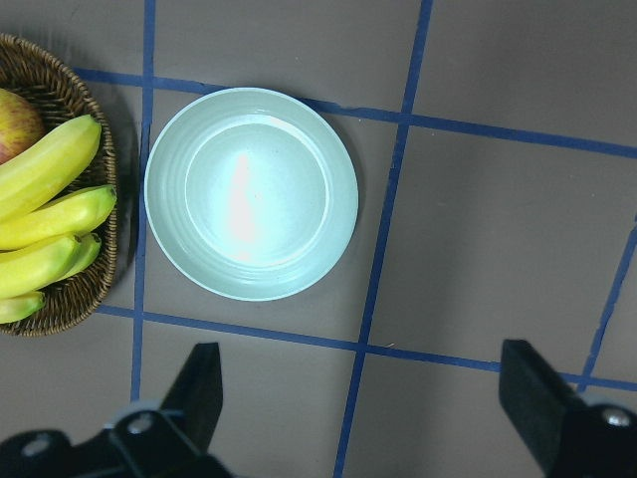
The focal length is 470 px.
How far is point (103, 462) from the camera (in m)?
0.095
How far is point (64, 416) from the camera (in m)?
0.531
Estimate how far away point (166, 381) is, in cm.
51.3
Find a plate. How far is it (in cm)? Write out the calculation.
Pixel: (251, 189)
Edge pixels: (144, 194), (357, 194)
Apparent size = 357 − 144 = 213 px
True size ≈ 19.6 cm
Depth = focal length × true size / apparent size = 470 × 19.6 / 213 = 43.2 cm
